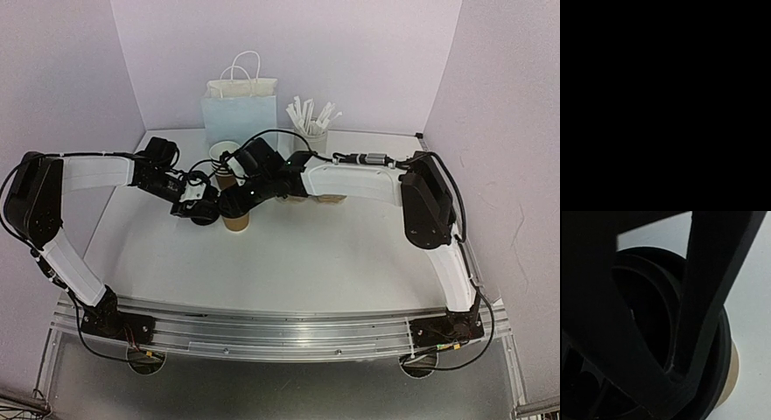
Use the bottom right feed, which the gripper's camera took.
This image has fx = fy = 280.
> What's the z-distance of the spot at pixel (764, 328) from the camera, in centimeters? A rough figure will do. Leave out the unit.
18
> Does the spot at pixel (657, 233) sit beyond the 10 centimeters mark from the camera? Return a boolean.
True
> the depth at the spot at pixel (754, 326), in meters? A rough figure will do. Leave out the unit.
0.18
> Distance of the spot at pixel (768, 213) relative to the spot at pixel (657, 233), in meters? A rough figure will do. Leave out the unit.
0.10
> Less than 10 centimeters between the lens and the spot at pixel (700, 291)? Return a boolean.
True
